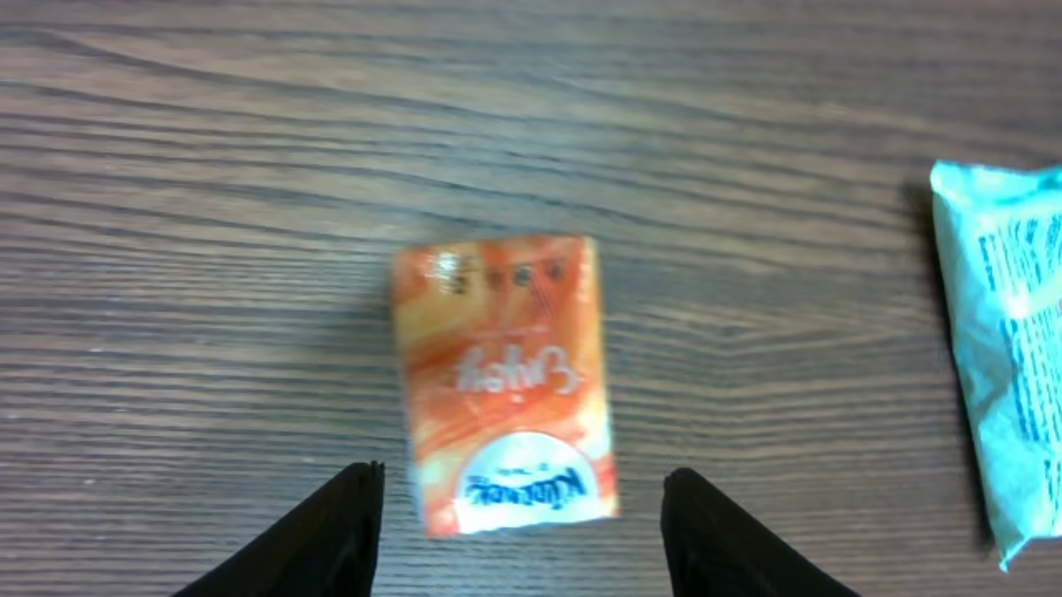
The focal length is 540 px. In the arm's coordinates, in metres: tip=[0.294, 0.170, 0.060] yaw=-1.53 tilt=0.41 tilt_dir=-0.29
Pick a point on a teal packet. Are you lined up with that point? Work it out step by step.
Teal packet: at (998, 206)
Where the gripper would land: (504, 429)
Error right in the image ≈ 0.144 m
Error up in the image ≈ 0.059 m
Image right, in the arm's axes = (cos(yaw), sin(yaw)) = (cos(-1.53), sin(-1.53)) = (0.041, -0.999)
Image up, in the arm's axes = (-sin(yaw), cos(yaw)) = (0.999, 0.041)
Move = error right * image right + error up * image up = 0.144 * (0.041, -0.999) + 0.059 * (0.999, 0.041) = (0.065, -0.141) m
New position = tip + move = (0.294, 0.170) + (0.065, -0.141) = (0.359, 0.029) m
Length of the move = sqrt(0.065^2 + (-0.141)^2) = 0.155 m
Lined up (within 0.02 m)? 0.155 >= 0.02, so no
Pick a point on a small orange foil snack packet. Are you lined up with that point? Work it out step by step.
Small orange foil snack packet: at (495, 299)
Where the gripper would land: (504, 429)
Error right in the image ≈ -0.002 m
Error up in the image ≈ 0.032 m
Image right, in the arm's axes = (cos(yaw), sin(yaw)) = (cos(-1.53), sin(-1.53)) = (0.041, -0.999)
Image up, in the arm's axes = (-sin(yaw), cos(yaw)) = (0.999, 0.041)
Move = error right * image right + error up * image up = -0.002 * (0.041, -0.999) + 0.032 * (0.999, 0.041) = (0.032, 0.003) m
New position = tip + move = (0.294, 0.170) + (0.032, 0.003) = (0.326, 0.173) m
Length of the move = sqrt(0.032^2 + 0.003^2) = 0.032 m
Lined up (within 0.02 m)? 0.032 >= 0.02, so no
